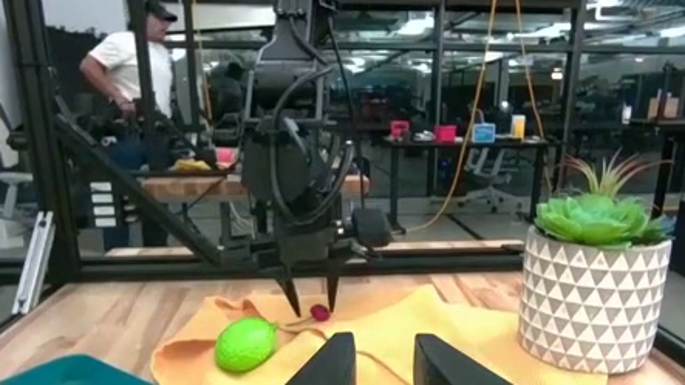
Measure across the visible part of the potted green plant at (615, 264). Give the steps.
Real span ≈ 12.5 cm
Endpoints: (527, 250), (665, 273)
Span in pixels = √((665 − 527)² + (273 − 250)²) = 140 px
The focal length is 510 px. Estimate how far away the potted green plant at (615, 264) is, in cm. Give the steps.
Depth = focal length × real span / span in pixels = 510 × 12.5 / 140 = 45.5 cm
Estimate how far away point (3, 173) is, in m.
3.268
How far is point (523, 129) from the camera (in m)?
4.554
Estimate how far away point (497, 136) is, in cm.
444.1
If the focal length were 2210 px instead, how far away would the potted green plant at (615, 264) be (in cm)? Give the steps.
Depth = focal length × real span / span in pixels = 2210 × 12.5 / 140 = 197.3 cm
